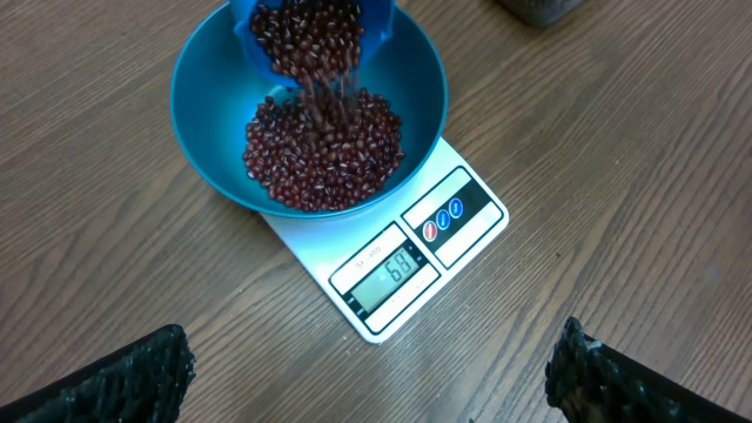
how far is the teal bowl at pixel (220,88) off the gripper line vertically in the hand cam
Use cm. up 3.3
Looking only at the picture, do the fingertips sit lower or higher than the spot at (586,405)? higher
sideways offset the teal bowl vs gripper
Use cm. left 11.2
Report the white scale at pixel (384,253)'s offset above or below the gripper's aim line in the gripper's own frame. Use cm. down 8.2
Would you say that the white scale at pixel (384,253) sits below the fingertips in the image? no
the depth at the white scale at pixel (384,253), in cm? 28.9
